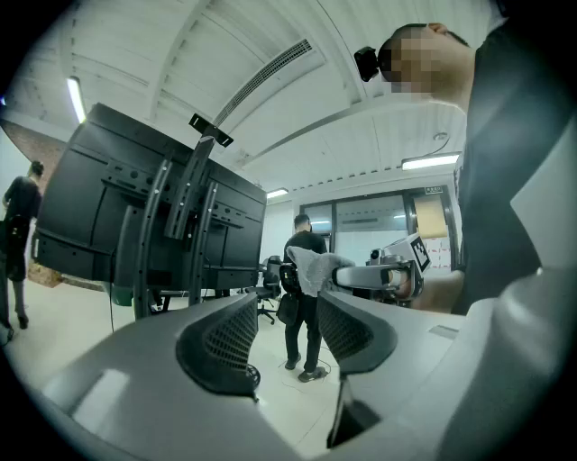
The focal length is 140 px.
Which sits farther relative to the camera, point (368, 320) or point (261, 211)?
point (261, 211)

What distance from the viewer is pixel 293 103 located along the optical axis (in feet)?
3.457

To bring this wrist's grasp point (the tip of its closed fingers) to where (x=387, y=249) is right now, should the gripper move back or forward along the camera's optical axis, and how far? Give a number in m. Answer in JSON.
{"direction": "forward", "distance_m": 0.103}

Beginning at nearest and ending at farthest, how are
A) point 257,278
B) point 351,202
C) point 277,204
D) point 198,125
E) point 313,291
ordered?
1. point 313,291
2. point 198,125
3. point 257,278
4. point 351,202
5. point 277,204

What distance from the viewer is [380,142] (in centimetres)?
165.5

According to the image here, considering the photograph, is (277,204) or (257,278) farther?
(277,204)

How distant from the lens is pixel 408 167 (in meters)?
1.438

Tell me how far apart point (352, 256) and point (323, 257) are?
309.0cm

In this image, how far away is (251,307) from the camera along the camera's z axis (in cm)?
10.2

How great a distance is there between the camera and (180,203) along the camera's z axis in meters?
0.465

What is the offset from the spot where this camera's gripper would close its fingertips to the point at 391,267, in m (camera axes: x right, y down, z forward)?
(0.144, 0.004, 0.058)

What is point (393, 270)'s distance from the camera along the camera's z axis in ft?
0.549

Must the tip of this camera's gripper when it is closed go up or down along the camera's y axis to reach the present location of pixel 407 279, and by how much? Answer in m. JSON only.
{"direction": "down", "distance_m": 0.022}

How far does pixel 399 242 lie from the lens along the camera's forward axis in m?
0.186

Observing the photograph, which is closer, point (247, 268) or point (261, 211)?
point (247, 268)

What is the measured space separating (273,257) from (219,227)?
2174 mm

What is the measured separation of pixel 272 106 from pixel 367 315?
1678 millimetres

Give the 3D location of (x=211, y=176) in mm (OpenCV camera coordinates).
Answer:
(-426, -295, 670)

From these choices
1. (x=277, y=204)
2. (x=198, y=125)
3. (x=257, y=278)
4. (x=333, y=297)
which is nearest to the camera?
(x=333, y=297)

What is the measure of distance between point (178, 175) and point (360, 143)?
2341 millimetres

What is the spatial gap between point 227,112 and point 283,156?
4.240 feet

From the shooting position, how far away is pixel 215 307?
76 mm

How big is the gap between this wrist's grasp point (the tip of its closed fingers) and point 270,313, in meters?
2.830

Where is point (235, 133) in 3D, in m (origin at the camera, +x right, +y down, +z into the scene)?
(-0.668, -1.218, 1.463)

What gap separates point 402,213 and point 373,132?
1.875 m

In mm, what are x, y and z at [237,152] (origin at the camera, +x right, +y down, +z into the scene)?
(-802, -1213, 1918)

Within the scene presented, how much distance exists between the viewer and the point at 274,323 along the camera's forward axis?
2095mm
